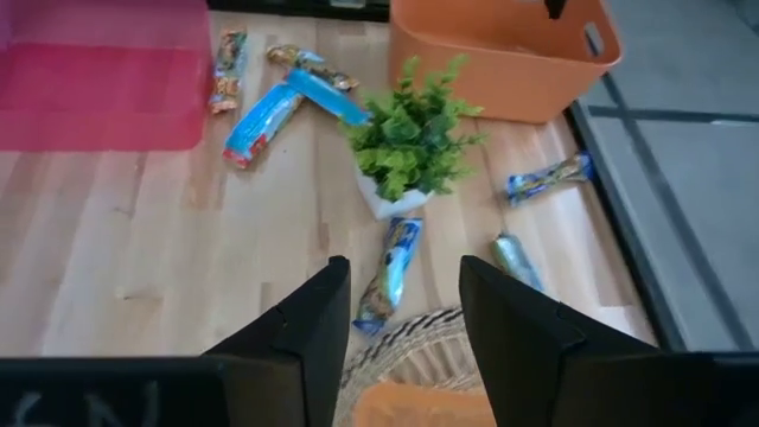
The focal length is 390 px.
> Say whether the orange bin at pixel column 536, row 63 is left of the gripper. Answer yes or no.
No
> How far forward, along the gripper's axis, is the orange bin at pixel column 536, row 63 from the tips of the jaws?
Around 35.4 centimetres
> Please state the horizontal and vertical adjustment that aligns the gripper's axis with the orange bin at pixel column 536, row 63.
16.3 centimetres right; 5.8 centimetres up
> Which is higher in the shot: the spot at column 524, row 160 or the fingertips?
The spot at column 524, row 160
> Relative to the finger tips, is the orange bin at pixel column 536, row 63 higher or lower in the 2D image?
Higher
